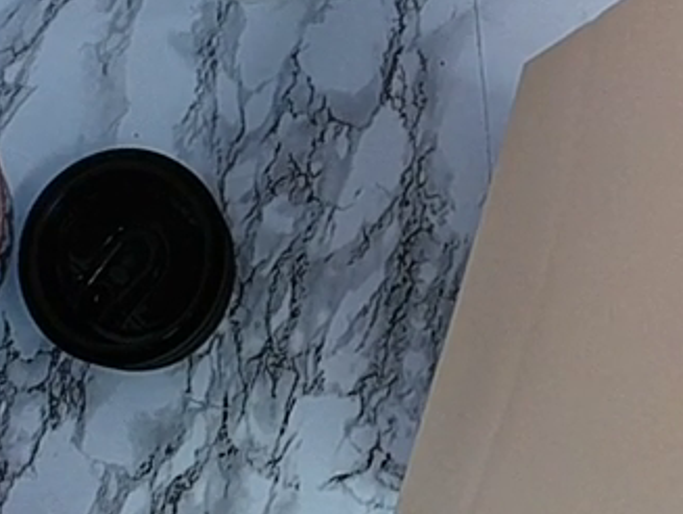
i need the depth for the surface at <115, 483> -> ~0.305 metres
How far into the scene is the surface at <437, 138>, counting from the camera? -> ~0.336 metres
What's the distance from my viewpoint to the surface at <358, 400>? -> ~0.311 metres
In the actual world, the surface at <5, 255> is how far from the surface at <437, 138>? -> ~0.207 metres
camera to the surface at <153, 389> distance pls -> ~0.314 metres
How far does the surface at <5, 255> lie from the point of view of this shot? -> ~0.283 metres
What is the distance between the camera and the surface at <264, 433>? -> ~0.308 metres
distance from camera to the surface at <38, 247>? -> ~0.279 metres
